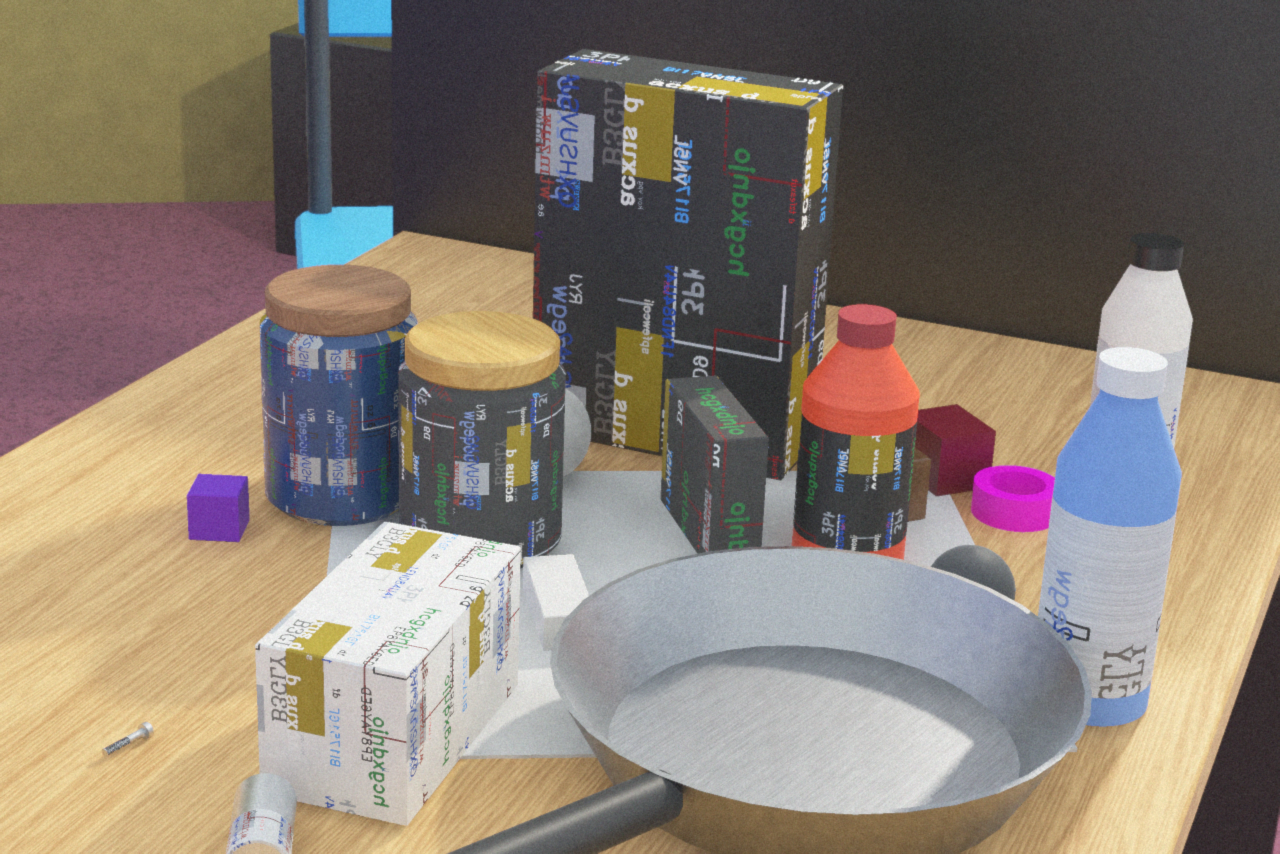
Q1. I'd like the distance from the camera to the pan at 806,707.
A1. It's 1026 mm away.

Q2. I'd like the distance from the camera to the spot at pixel 307,723.
A2. It's 926 mm away.

Q3. I'd like the distance from the camera to the block at 552,592.
A3. It's 1091 mm away.

Q4. I'd like the distance from the camera to the box at 389,670.
A4. It's 903 mm away.

Q5. I'd like the distance from the camera to the bottle at 1114,534.
A5. It's 989 mm away.

Q6. I'd like the distance from the camera to the spot at pixel 1021,641.
A6. It's 1030 mm away.

Q7. Please report the distance between the lens and the spot at pixel 640,295.
A7. 1264 mm from the camera.

Q8. Tell me the depth offset from the spot at pixel 812,742 to the spot at pixel 246,385.
A8. My estimate is 382 mm.

